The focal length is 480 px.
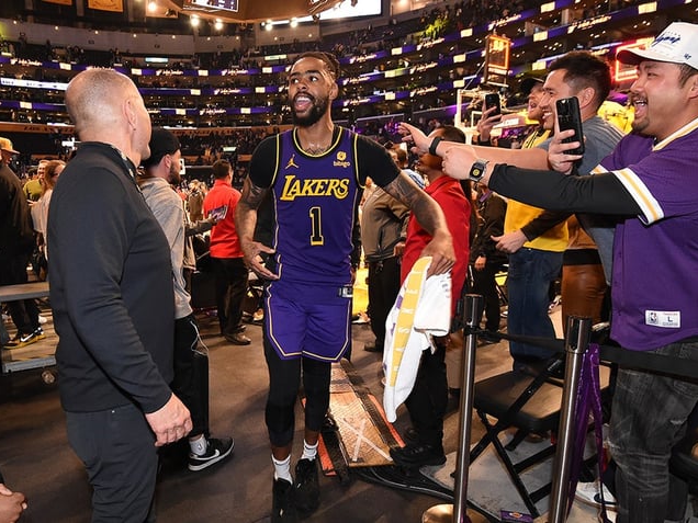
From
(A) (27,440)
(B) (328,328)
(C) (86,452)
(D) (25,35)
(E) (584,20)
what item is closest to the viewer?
(C) (86,452)

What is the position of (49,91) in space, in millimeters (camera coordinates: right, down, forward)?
(-25936, -14738, 39694)

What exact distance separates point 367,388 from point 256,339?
200cm

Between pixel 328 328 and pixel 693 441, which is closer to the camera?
pixel 693 441

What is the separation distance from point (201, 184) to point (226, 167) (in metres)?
11.5

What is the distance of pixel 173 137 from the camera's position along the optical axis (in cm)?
310

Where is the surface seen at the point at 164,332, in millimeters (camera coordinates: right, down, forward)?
(-693, 267, 1745)

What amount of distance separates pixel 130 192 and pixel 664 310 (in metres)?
1.97

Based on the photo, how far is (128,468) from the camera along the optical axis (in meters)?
1.60

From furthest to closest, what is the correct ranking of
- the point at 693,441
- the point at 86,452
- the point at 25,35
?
1. the point at 25,35
2. the point at 693,441
3. the point at 86,452

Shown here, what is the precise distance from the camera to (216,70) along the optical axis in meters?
45.2

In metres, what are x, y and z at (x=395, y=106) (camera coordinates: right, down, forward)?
(3.88, -13.18, 41.25)

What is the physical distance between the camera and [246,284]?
571 centimetres

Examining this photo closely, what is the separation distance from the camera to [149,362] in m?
1.45

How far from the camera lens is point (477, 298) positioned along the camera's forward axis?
220 cm

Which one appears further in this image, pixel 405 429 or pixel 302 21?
pixel 302 21

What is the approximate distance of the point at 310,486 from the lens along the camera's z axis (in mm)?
2713

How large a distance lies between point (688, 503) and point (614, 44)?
25.9 metres

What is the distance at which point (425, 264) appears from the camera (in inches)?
89.8

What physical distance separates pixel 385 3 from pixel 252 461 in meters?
45.9

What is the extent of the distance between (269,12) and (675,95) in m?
2.94

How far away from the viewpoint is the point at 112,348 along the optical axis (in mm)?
1379
